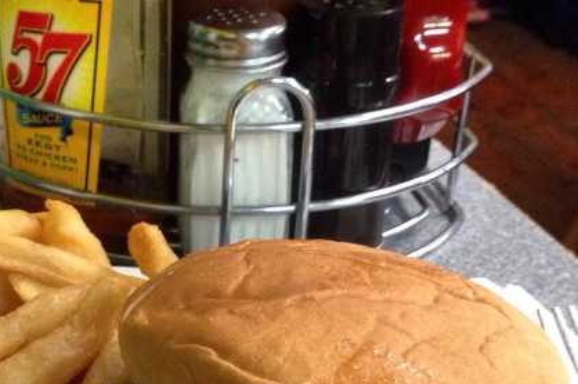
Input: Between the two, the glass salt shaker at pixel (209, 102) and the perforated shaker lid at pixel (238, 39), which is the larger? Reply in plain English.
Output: It's the glass salt shaker.
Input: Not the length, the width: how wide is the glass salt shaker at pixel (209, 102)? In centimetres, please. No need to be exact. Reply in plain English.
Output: Looks like 4 cm.
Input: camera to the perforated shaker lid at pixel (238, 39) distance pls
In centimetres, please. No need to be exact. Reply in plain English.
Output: Around 57 cm.
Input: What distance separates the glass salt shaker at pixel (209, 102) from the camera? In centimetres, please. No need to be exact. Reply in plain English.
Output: 59 cm from the camera.
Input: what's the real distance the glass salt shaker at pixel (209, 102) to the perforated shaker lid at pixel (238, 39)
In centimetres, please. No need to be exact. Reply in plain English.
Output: The distance is about 3 cm.
